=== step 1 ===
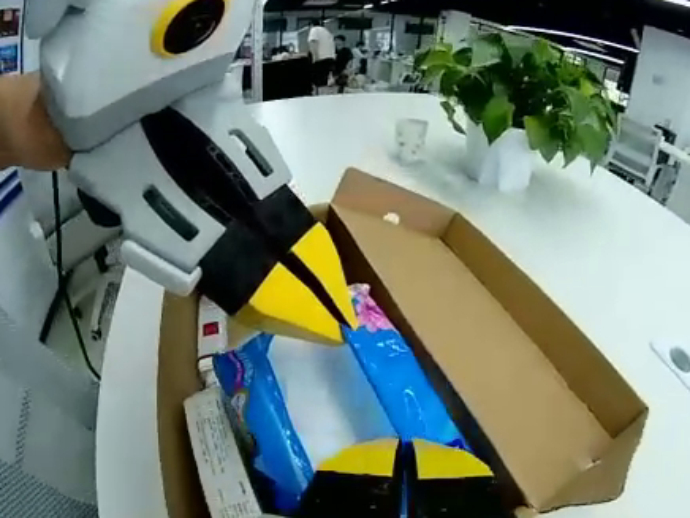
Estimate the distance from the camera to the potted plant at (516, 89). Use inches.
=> The range from the camera to the potted plant at (516, 89) is 16.8 inches.
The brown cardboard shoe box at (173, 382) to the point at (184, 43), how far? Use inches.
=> The point at (184, 43) lies at a distance from the brown cardboard shoe box at (173, 382) of about 7.3 inches.
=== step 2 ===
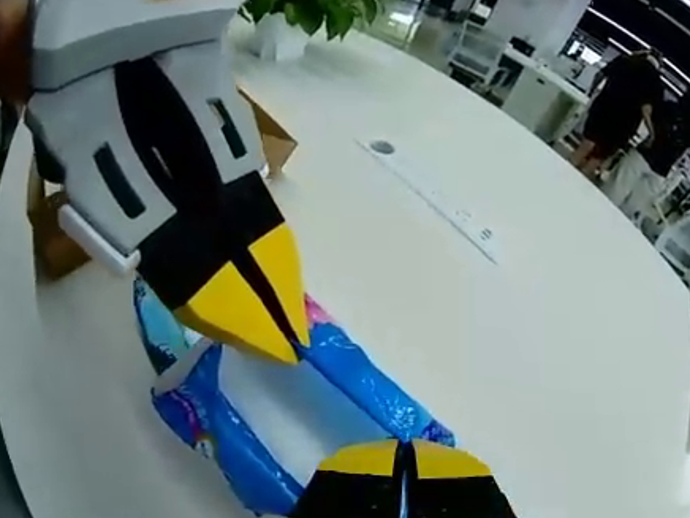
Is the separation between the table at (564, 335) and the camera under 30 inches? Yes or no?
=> yes
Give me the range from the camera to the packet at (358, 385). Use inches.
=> From where the picture was taken, the packet at (358, 385) is about 5.0 inches away.
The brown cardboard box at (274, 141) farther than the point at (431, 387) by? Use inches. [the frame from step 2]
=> The range offset of the brown cardboard box at (274, 141) beyond the point at (431, 387) is 3.4 inches.
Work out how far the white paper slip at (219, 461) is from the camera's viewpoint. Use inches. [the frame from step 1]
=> The depth of the white paper slip at (219, 461) is 5.7 inches.
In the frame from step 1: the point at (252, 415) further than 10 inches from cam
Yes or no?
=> no
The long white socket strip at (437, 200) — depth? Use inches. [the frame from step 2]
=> Looking through the camera, the long white socket strip at (437, 200) is about 17.9 inches away.
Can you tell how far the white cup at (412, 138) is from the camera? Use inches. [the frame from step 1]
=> The distance from the camera to the white cup at (412, 138) is 25.6 inches.
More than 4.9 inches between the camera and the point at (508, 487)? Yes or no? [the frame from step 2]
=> yes
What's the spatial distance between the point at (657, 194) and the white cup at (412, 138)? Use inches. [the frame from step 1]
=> The Euclidean distance from the point at (657, 194) to the white cup at (412, 138) measures 117.7 inches.
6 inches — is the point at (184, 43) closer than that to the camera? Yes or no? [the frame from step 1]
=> yes
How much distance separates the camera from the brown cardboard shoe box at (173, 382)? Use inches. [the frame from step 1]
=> The image puts the brown cardboard shoe box at (173, 382) at a depth of 7.2 inches.
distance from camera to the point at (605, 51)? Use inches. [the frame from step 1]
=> The point at (605, 51) lies at roughly 137.3 inches from the camera.
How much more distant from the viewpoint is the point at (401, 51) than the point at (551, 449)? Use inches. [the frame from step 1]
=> With the point at (551, 449) set to zero depth, the point at (401, 51) sits at 207.6 inches.
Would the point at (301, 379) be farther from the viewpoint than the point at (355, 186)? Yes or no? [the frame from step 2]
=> no
